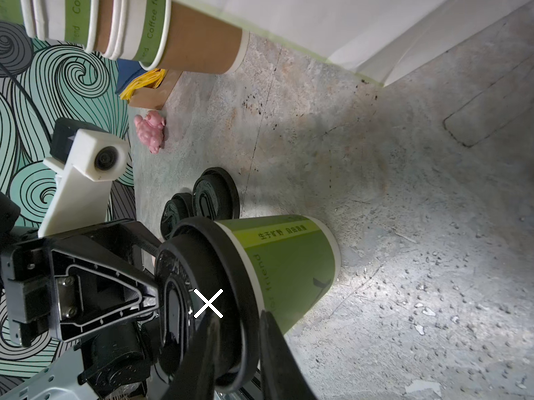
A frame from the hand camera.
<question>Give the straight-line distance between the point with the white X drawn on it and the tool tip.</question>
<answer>The point with the white X drawn on it is 1.5 centimeters away.</answer>
